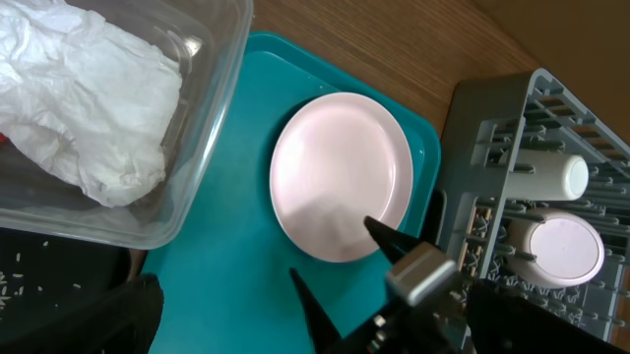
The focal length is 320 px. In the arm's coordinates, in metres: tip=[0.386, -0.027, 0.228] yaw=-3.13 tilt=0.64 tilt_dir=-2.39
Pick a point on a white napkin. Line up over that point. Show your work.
White napkin: at (91, 82)
Where the gripper would land: (196, 203)
Gap right in the image ≈ -0.078 m
Gap up in the image ≈ 0.096 m
Image right, in the arm's axes = (cos(yaw), sin(yaw)) = (cos(-3.13), sin(-3.13)) = (-1.000, -0.012)
Image up, in the arm's axes = (-sin(yaw), cos(yaw)) = (0.012, -1.000)
Move = gap right * image right + gap up * image up = -0.078 * (-1.000, -0.012) + 0.096 * (0.012, -1.000) = (0.079, -0.095) m
Goal = tip + move = (0.386, -0.027) + (0.079, -0.095) = (0.465, -0.122) m
Distance to move = sqrt(0.079^2 + (-0.095)^2) = 0.124 m
Already lined up (within 0.02 m)? 0.124 >= 0.02, so no
